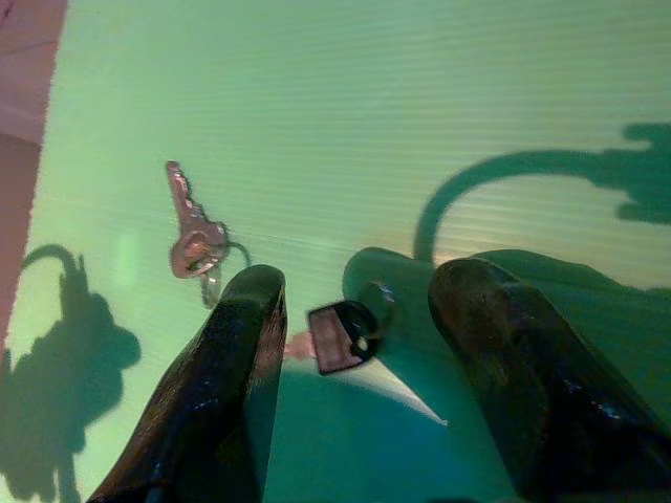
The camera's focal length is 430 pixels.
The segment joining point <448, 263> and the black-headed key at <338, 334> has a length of 4 centimetres.
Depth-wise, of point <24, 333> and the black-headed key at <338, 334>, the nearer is the black-headed key at <338, 334>.
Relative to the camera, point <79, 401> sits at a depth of 19 centimetres.
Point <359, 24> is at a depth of 13 centimetres.
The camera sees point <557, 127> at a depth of 10 centimetres.
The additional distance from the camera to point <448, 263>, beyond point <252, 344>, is 3 centimetres.
